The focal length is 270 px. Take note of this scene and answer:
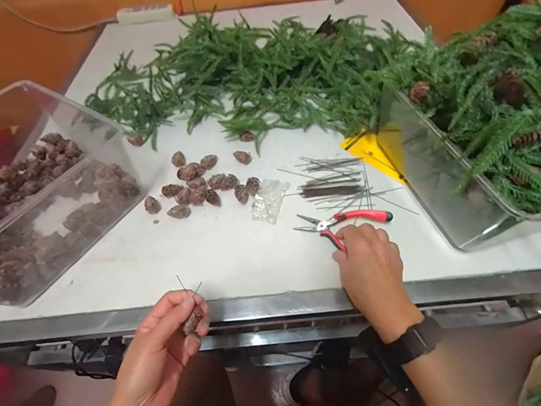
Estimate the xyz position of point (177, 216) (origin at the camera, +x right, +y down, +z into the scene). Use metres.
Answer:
(-0.158, 0.022, 0.468)

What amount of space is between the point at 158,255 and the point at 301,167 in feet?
0.98

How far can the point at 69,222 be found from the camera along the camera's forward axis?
44.9 centimetres

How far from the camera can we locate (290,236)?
450 mm

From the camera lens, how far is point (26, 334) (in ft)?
1.27

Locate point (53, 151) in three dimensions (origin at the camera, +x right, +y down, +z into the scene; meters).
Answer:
(-0.429, -0.102, 0.544)

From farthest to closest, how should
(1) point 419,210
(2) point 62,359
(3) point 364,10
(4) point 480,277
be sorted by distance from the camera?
(3) point 364,10 → (2) point 62,359 → (1) point 419,210 → (4) point 480,277

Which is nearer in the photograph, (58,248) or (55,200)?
(58,248)

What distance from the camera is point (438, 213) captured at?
43.9 centimetres

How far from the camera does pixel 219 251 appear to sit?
0.45m

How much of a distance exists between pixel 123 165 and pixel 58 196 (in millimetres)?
127

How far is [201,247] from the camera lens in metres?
0.45

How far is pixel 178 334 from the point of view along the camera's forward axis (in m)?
0.32

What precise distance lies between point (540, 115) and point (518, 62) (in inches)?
3.06

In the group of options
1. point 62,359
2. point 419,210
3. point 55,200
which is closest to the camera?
point 419,210

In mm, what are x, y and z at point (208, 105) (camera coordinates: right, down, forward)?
(-145, -228, 645)

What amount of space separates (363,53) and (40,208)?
2.401 ft

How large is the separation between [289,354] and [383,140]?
75.3cm

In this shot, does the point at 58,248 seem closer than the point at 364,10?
Yes

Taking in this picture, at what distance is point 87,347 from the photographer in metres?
0.55

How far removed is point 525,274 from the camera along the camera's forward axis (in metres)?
0.39

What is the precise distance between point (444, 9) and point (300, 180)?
940 millimetres
